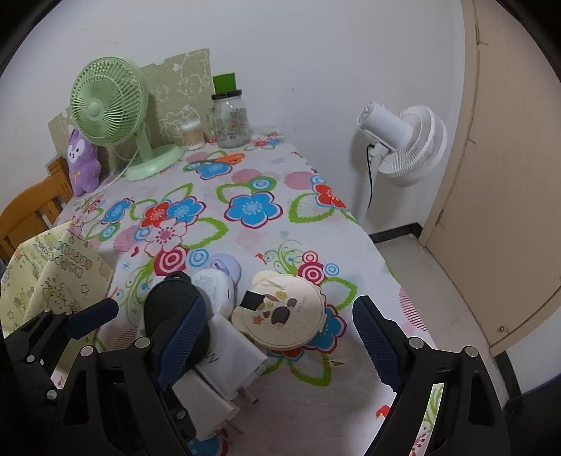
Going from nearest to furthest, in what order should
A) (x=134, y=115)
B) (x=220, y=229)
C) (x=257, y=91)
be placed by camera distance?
(x=220, y=229) → (x=134, y=115) → (x=257, y=91)

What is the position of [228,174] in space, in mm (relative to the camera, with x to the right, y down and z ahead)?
(-93, -121, 379)

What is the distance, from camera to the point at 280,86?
51.6 centimetres

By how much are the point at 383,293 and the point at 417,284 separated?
40.60 inches

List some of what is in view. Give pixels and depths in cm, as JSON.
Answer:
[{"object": "cream round tin", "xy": [284, 316], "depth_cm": 17.8}, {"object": "white floor fan", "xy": [403, 144], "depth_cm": 50.8}]

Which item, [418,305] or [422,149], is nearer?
[422,149]

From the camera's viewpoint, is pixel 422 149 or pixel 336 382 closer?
pixel 336 382

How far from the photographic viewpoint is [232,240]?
0.258m

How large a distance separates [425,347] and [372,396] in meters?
0.104

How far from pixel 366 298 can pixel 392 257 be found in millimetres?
1178

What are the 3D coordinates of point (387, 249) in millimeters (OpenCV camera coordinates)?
(638, 56, 1152)

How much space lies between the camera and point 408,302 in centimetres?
18.0

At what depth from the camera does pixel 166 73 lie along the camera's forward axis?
39.6cm

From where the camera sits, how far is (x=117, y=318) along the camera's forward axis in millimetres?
184

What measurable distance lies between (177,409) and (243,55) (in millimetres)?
682

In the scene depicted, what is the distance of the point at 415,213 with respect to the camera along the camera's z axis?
41.84 inches

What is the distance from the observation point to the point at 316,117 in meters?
0.607

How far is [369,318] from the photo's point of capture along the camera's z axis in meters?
0.092
